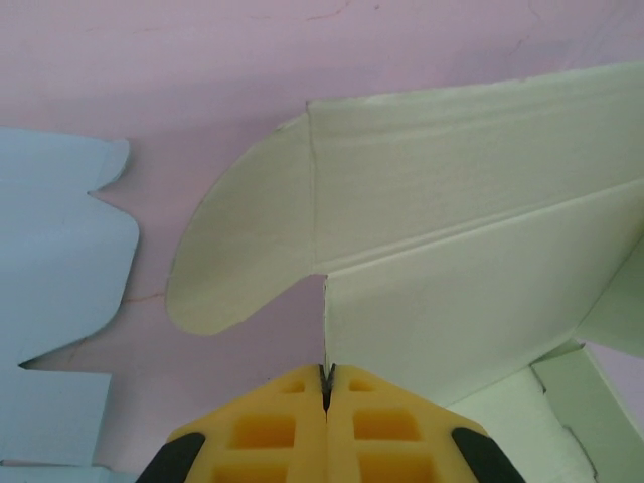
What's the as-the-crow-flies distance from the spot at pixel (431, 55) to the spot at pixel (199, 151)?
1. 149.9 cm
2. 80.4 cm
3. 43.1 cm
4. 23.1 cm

4. 23.1 cm

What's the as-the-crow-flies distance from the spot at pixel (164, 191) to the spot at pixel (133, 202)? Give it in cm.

1.9 cm

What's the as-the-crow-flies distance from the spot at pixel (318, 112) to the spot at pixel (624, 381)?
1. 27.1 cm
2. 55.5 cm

1. 27.1 cm

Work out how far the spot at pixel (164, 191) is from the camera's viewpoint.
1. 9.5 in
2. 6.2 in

1. 9.5 in

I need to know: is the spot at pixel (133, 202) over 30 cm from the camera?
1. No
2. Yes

1. No

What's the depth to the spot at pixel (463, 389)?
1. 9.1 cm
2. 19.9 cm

2. 19.9 cm

